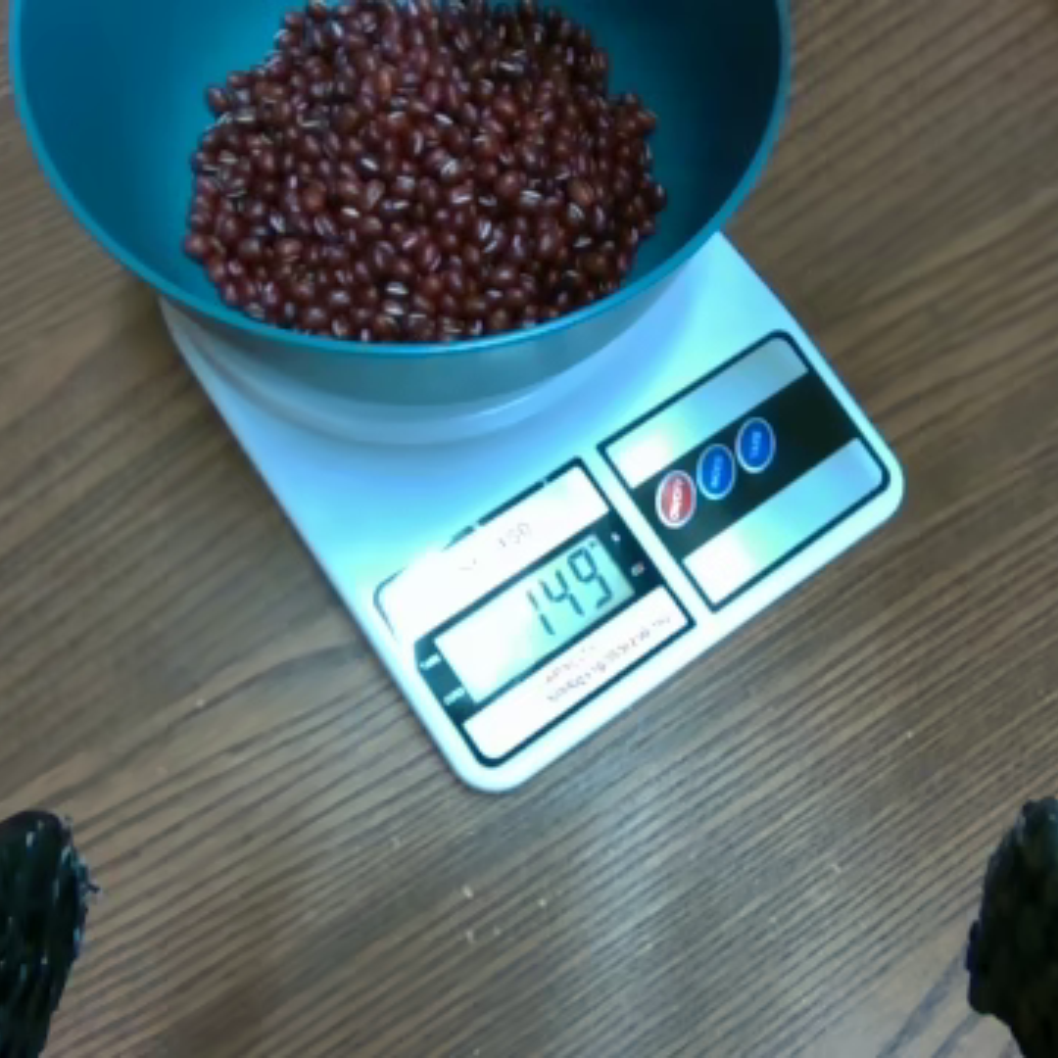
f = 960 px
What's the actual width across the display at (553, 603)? The width of the display at (553, 603) is 0.021 meters.
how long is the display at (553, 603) Tip to tip, the display at (553, 603) measures about 0.051 meters.
